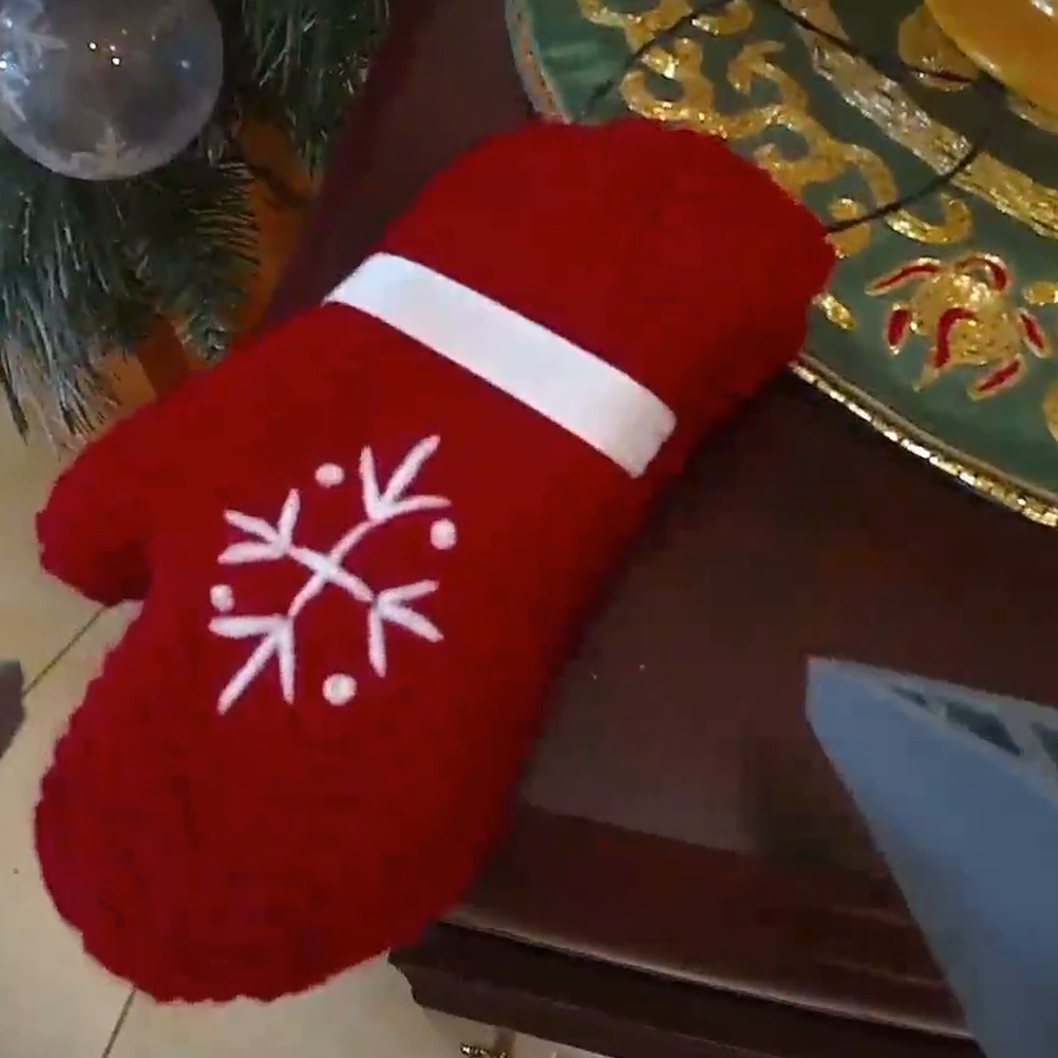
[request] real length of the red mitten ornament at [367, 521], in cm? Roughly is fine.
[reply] I make the red mitten ornament at [367, 521] about 12 centimeters.
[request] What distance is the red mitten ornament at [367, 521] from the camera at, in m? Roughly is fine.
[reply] Its depth is about 0.14 meters.
